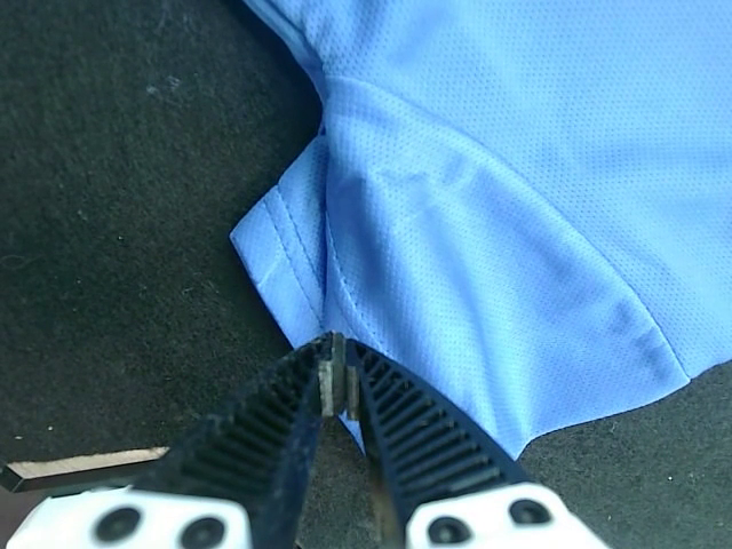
Tell me the distance from the camera to the spot at [230, 253].
A: 0.756 meters B: 0.152 meters C: 0.260 meters D: 0.443 meters
=> B: 0.152 meters
Is the separation between the spot at [199, 397] and the camera under 0.31 meters?
A: Yes B: No
=> A: Yes
What distance separates the spot at [353, 279] from the camera?
A: 0.144 meters B: 0.077 meters C: 0.041 meters
=> A: 0.144 meters
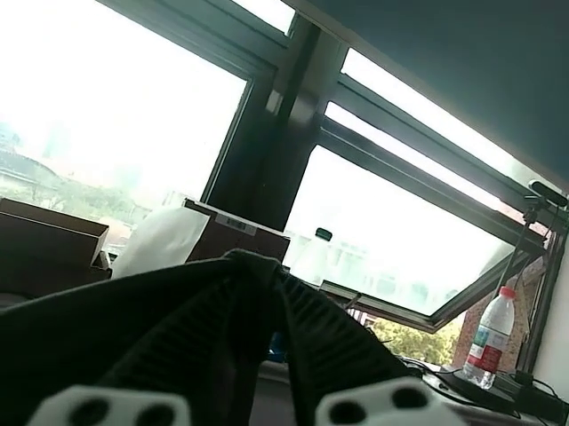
Tell me the distance from the camera to the spot at [88, 47].
A: 1.246 meters B: 0.436 meters C: 2.108 meters D: 0.737 meters
=> D: 0.737 meters
Is the separation between the spot at [499, 349] and the camera under 0.5 meters?
A: No B: Yes
=> A: No
What distance separates the spot at [539, 237] from the camera?
A: 1.138 meters B: 2.489 meters
=> A: 1.138 meters
